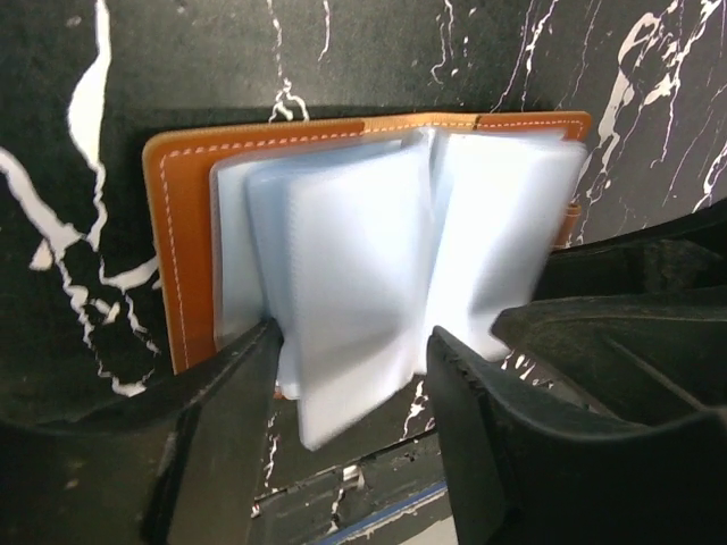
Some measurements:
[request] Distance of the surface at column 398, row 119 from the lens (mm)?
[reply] 131
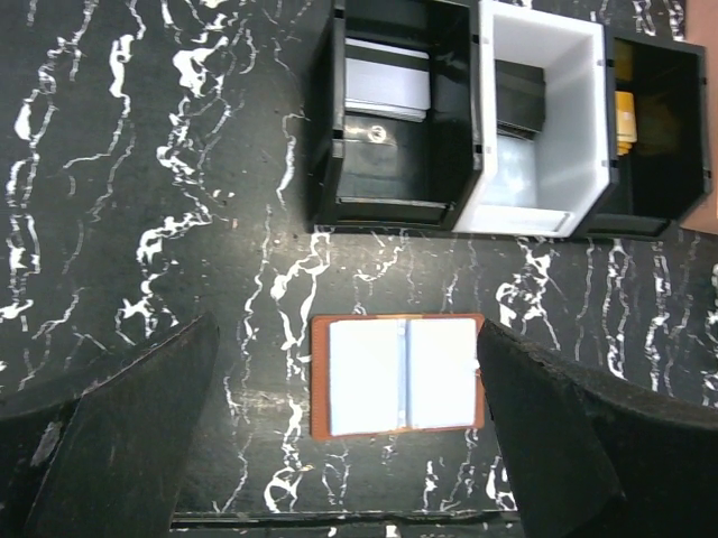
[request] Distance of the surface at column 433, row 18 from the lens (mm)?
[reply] 359
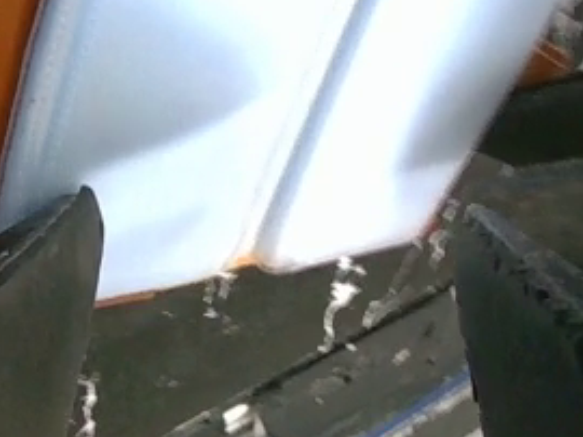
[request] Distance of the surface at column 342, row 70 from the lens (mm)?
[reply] 173
